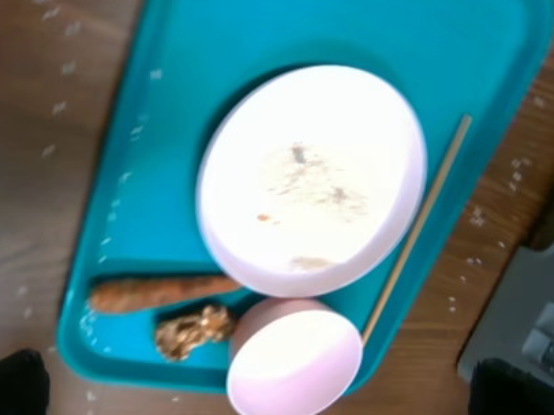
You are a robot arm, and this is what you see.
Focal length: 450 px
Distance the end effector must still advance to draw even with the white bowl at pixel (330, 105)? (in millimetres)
around 257 mm
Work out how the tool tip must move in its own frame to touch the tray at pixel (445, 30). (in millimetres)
right by 143 mm; up by 51 mm; forward by 299 mm
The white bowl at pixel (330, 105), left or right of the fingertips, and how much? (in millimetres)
right by 51 mm
